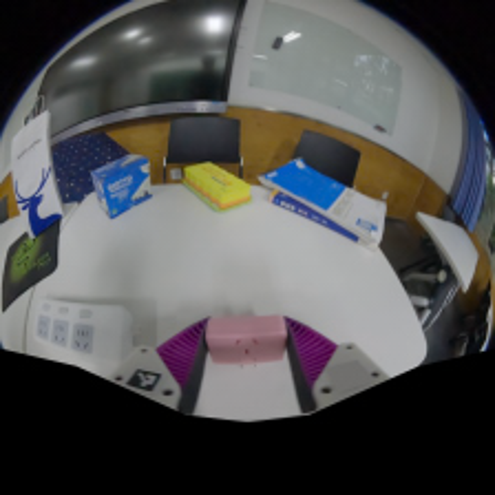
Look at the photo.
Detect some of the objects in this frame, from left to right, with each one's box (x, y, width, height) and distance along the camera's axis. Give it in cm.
1. white folding table: [27, 186, 399, 234]; 26.6 cm
2. blue box: [91, 155, 59, 64]; 29.6 cm
3. black chair: [164, 117, 79, 64]; 97.5 cm
4. yellow tissue pack: [183, 161, 69, 49]; 34.9 cm
5. thick book: [270, 190, 88, 53]; 40.3 cm
6. black chair: [294, 130, 66, 58]; 107.9 cm
7. white power strip: [314, 343, 75, 66]; 7.7 cm

